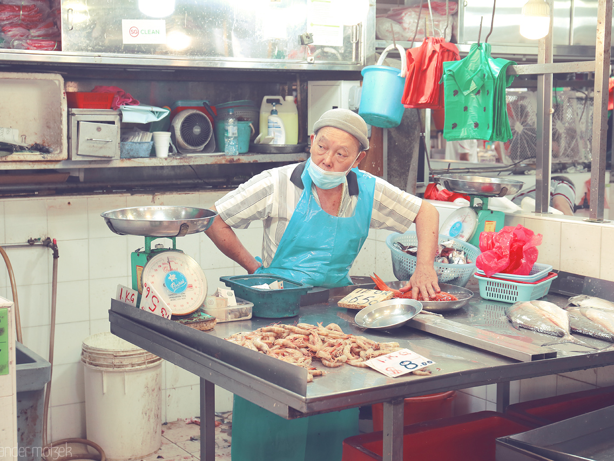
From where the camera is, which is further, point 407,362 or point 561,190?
point 561,190

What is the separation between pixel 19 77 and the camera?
382 cm

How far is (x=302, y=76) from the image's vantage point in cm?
493

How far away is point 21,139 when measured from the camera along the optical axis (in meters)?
3.96

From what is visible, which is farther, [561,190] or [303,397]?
[561,190]

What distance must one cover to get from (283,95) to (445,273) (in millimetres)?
2511

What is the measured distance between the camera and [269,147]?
4.63m

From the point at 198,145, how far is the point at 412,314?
2.59 meters

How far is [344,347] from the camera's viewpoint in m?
2.04

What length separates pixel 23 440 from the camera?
273 centimetres

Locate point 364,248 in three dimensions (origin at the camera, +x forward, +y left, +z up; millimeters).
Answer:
(4597, -392, -121)

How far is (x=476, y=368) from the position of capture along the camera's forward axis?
6.38 ft

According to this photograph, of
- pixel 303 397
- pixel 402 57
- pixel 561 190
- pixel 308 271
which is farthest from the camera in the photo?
pixel 561 190

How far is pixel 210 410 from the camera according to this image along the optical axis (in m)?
2.44

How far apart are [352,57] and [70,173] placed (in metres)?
2.00

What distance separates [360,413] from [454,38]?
2.62 m

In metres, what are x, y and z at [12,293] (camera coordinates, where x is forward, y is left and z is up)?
(3.95, 1.70, -0.36)

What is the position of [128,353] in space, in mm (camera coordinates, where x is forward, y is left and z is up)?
(4027, 1054, -725)

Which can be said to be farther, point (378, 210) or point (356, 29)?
point (356, 29)

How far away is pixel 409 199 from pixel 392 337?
102cm

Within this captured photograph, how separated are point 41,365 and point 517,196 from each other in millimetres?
3386

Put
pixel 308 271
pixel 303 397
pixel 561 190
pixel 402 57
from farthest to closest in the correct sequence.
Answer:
pixel 561 190 > pixel 402 57 > pixel 308 271 > pixel 303 397

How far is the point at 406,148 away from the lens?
14.9 ft
